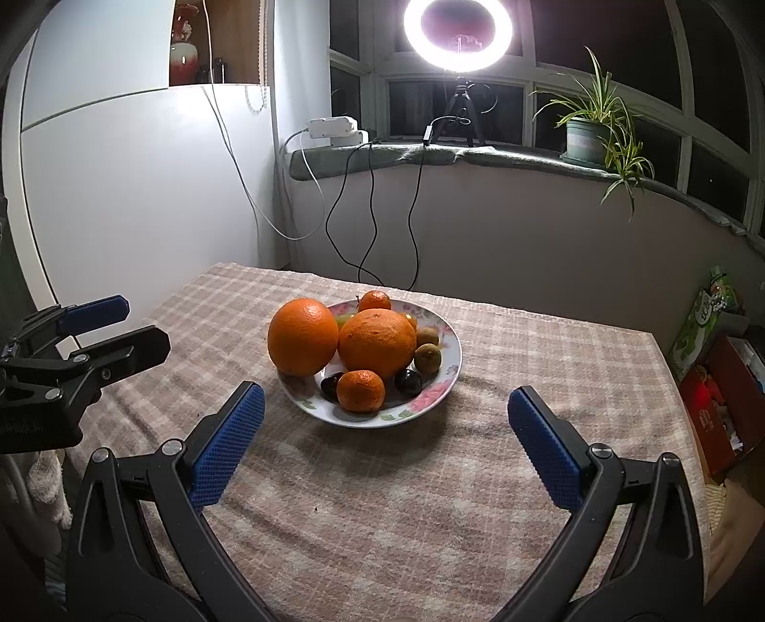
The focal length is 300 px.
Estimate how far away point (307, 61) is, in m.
0.651
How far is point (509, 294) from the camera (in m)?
0.663
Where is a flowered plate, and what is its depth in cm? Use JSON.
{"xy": [304, 392], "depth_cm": 24.5}
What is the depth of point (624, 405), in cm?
22.2
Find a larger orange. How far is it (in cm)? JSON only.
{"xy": [304, 329], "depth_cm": 23.3}
